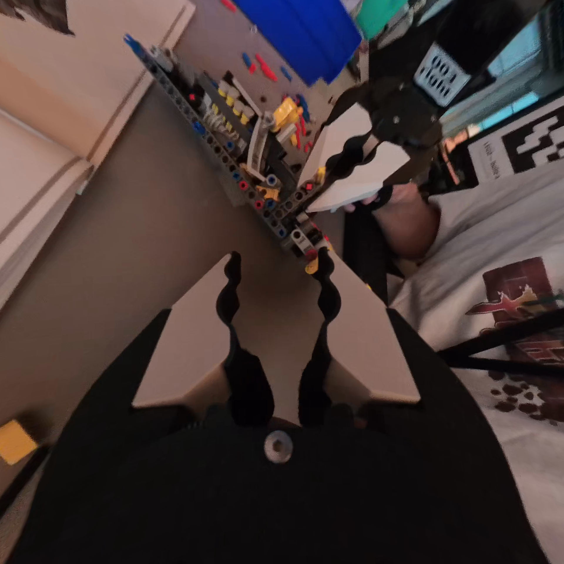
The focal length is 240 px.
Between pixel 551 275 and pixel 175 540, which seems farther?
pixel 551 275

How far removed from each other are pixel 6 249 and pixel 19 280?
0.016 meters

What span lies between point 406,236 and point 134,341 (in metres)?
0.436

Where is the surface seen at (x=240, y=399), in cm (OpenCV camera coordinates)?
(-3.0, 8.4, 16.9)

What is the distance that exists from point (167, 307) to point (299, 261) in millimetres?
150

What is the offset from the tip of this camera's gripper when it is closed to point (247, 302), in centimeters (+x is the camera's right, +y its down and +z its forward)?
(-2.9, 3.2, 4.6)

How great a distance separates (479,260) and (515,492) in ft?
1.112

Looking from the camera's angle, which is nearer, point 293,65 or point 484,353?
point 484,353

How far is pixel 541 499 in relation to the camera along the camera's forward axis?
19.6cm

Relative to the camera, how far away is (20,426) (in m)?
0.096

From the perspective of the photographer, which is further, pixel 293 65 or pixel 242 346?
pixel 293 65

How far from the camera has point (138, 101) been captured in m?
0.177

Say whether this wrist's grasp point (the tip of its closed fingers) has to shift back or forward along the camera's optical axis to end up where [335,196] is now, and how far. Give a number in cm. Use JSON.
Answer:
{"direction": "forward", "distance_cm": 2.0}

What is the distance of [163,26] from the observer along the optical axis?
0.219 m

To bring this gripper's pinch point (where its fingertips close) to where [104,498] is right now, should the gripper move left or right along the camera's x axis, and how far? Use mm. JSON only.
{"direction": "left", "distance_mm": 32}

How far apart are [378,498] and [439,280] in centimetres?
35.1

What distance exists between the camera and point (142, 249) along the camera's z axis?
15.3 centimetres

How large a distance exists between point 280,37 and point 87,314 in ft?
1.526

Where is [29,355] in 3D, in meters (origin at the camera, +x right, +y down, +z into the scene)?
(-0.114, 0.033, 0.107)

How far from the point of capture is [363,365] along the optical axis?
0.071 m

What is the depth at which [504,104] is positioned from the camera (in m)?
4.317

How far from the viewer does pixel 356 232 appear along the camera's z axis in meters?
0.350

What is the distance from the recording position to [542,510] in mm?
193

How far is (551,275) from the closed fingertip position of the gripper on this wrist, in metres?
0.297

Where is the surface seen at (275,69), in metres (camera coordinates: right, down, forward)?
(-0.009, -0.323, 0.359)

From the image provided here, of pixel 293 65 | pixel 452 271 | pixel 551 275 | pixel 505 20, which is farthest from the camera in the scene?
pixel 293 65

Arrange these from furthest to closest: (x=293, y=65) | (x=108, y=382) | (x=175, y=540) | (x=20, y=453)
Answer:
(x=293, y=65)
(x=20, y=453)
(x=108, y=382)
(x=175, y=540)
